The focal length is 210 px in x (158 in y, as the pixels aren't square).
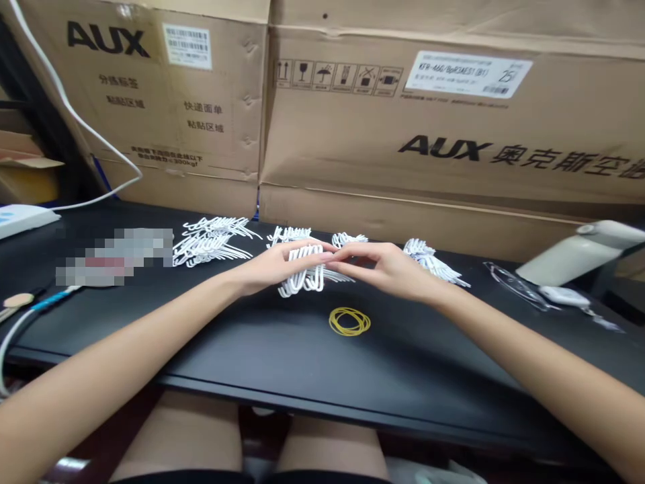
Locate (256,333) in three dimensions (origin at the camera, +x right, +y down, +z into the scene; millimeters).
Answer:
(-85, 156, 262)

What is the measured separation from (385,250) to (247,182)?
1.141ft

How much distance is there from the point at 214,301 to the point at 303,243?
0.137 metres

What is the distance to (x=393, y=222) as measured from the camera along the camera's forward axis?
1.665 ft

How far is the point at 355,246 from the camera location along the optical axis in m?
0.248

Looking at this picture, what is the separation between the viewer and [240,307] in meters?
0.277

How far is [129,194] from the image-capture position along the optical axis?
0.455 m

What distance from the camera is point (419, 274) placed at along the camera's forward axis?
0.222 meters

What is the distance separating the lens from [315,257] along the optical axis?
9.50 inches

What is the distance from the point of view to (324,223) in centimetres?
49.7

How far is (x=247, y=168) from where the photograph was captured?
407 mm

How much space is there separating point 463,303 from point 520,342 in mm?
65

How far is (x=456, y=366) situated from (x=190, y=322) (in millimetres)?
346

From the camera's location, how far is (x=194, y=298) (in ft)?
0.658

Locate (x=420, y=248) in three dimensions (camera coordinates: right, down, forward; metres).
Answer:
(0.192, 0.018, 0.452)

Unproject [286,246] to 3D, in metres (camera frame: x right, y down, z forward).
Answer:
(-0.046, 0.008, 0.264)
